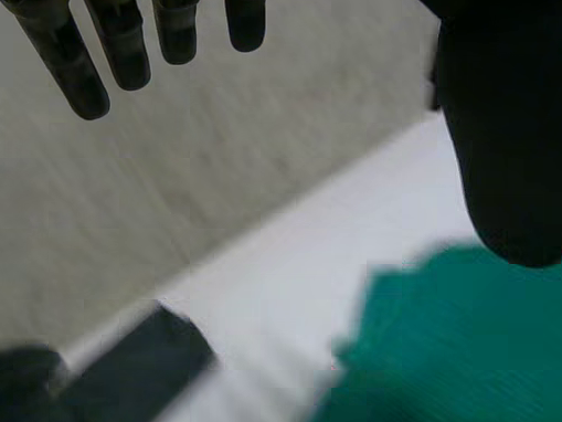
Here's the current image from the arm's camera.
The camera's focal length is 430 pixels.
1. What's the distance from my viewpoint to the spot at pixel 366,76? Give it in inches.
approximately 32 inches
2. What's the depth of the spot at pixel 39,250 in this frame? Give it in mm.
approximately 581 millimeters
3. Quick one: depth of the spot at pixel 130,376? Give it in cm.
approximately 34 centimeters
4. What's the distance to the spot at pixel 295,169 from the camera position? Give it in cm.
approximately 75 centimeters
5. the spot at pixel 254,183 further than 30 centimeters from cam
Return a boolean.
true
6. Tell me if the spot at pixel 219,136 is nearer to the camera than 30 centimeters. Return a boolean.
false
